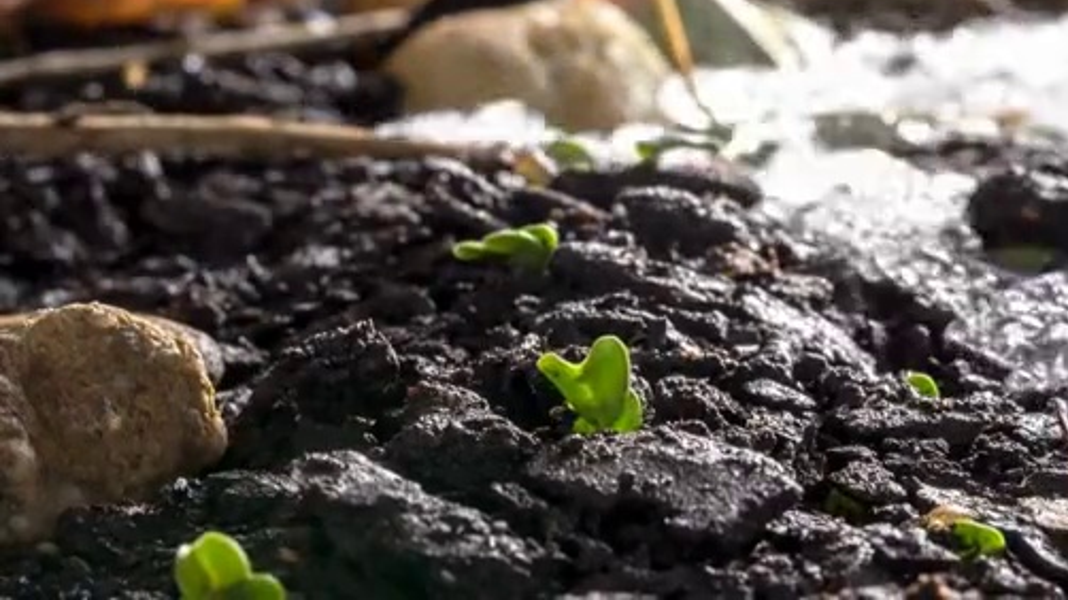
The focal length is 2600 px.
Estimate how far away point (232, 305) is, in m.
0.370
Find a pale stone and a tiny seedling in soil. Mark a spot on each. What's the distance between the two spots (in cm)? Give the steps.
Pale stone: pixel (537, 62), depth ≈ 44.8 cm
Tiny seedling in soil: pixel (596, 388), depth ≈ 31.2 cm
Gap across the image ≈ 4.9 cm
Depth gap = 44.8 - 31.2 = 13.6 cm
Distance = √(gap across the image² + depth gap²) = √(4.9² + 13.6²) = 14.5 cm
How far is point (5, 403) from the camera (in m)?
0.308
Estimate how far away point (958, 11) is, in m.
0.501
